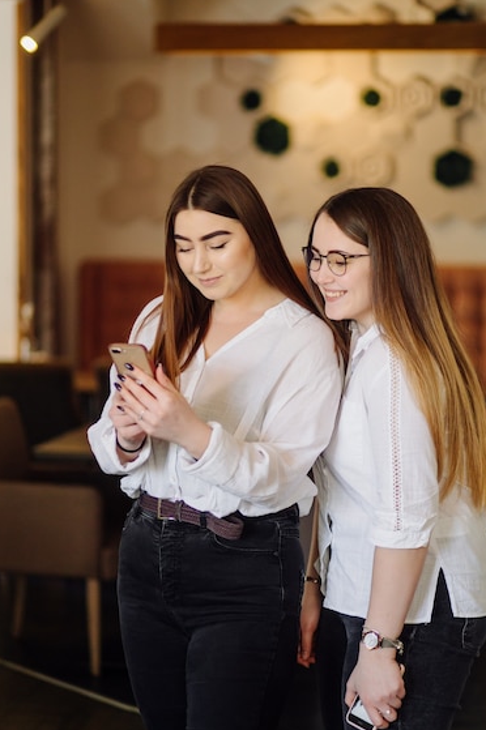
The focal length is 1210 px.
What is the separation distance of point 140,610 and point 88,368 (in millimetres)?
5611

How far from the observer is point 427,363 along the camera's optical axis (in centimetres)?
182

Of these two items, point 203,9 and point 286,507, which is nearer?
point 286,507

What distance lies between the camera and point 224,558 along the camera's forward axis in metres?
2.00

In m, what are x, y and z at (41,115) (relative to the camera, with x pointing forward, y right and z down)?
(7.14, -1.19, -1.47)

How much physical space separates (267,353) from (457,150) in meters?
5.44

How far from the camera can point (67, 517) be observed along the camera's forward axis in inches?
166

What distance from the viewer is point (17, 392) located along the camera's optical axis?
5.73 metres

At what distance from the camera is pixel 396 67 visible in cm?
721

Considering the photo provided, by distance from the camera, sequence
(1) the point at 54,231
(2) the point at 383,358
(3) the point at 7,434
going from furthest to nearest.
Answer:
(1) the point at 54,231
(3) the point at 7,434
(2) the point at 383,358

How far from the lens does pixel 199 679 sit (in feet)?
6.57

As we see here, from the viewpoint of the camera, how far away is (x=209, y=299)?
2194mm

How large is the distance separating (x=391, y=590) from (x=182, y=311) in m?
0.66

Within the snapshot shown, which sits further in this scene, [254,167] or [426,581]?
[254,167]

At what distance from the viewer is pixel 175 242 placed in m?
2.13

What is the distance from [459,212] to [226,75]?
65.1 inches

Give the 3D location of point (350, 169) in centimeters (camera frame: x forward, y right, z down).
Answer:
(731, 65, -119)

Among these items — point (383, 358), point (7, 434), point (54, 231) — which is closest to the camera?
point (383, 358)

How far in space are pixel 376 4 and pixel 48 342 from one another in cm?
283

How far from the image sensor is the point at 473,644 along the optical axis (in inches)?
73.5

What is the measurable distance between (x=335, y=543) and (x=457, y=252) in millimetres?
5573

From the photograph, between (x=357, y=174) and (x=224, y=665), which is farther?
(x=357, y=174)

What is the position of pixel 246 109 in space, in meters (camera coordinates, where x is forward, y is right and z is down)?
(7.40, 0.02, -1.57)
